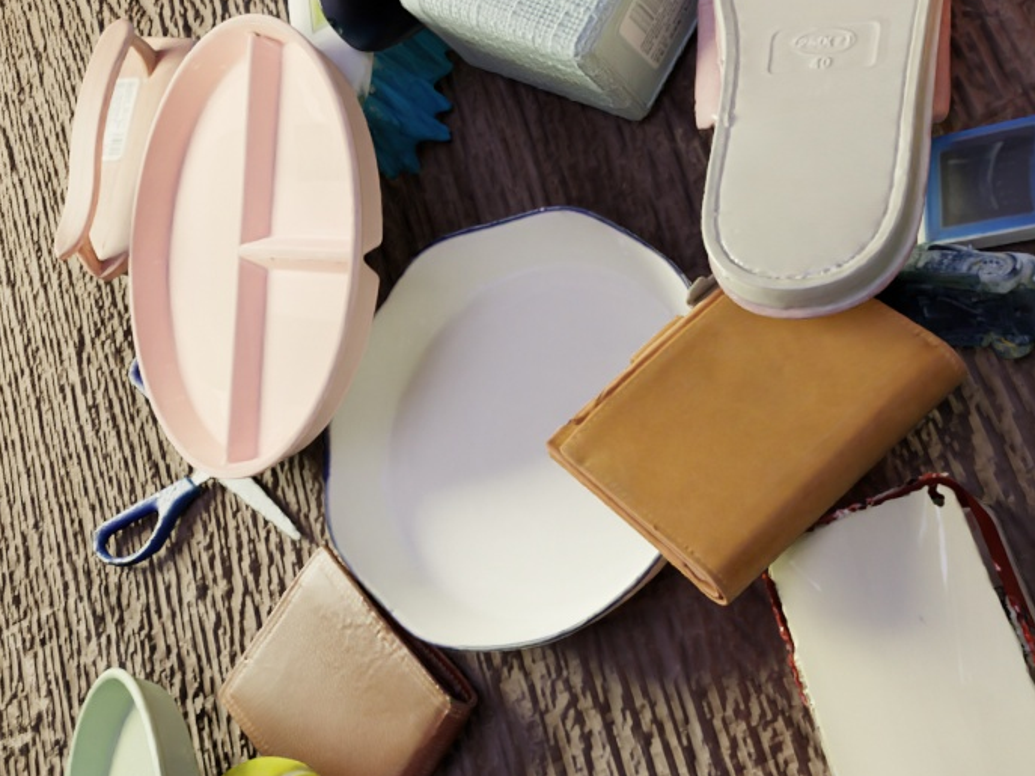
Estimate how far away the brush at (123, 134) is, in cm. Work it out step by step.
Edge pixels: (161, 37), (90, 273)
Actual size parallel to the image plane ≈ 14.2 cm
Apparent size = sqrt((161 - 90)^2 + (273 - 37)^2) = 246 px
Focal length ≈ 1380 px
Distance = focal length * actual size / apparent size = 1380 * 14.2 / 246 = 79.7 cm
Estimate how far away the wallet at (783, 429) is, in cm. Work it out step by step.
Edge pixels: (640, 535), (879, 301)
Actual size parallel to the image plane ≈ 13.0 cm
Apparent size = sqrt((879 - 640)^2 + (535 - 301)^2) = 334 px
Distance = focal length * actual size / apparent size = 1380 * 13.0 / 334 = 53.7 cm
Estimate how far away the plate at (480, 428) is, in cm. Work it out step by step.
Edge pixels: (516, 215), (516, 650)
Actual size parallel to the image plane ≈ 19.9 cm
Apparent size = 650 - 215 = 435 px
Distance = focal length * actual size / apparent size = 1380 * 19.9 / 435 = 63.1 cm
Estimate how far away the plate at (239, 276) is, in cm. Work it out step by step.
Edge pixels: (271, 15), (227, 478)
Actual size parallel to the image plane ≈ 23.4 cm
Apparent size = sqrt((271 - 227)^2 + (478 - 15)^2) = 465 px
Distance = focal length * actual size / apparent size = 1380 * 23.4 / 465 = 69.4 cm
